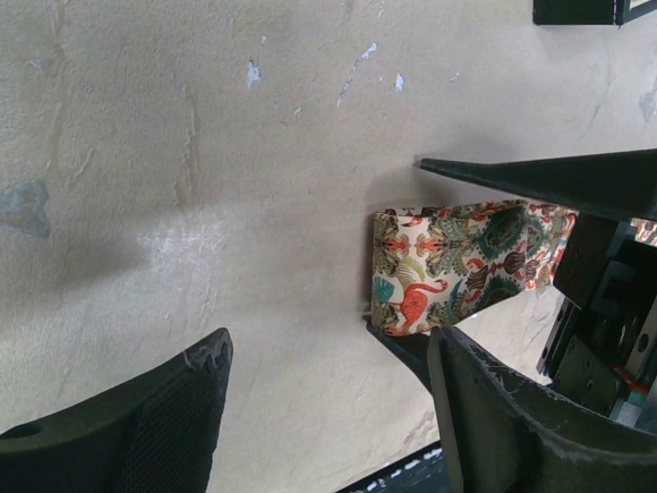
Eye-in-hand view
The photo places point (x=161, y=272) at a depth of 179mm.
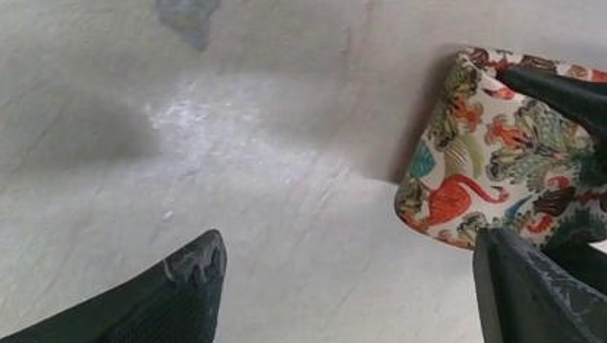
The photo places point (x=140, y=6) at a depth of 155mm.
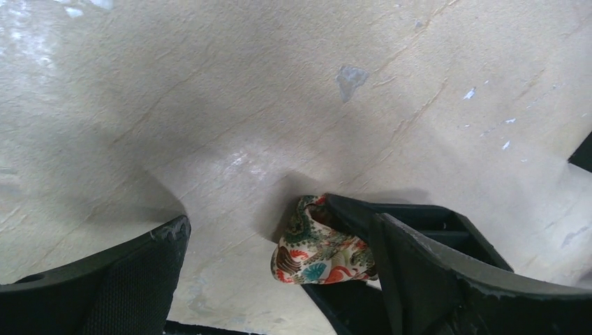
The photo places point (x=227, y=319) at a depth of 208mm.
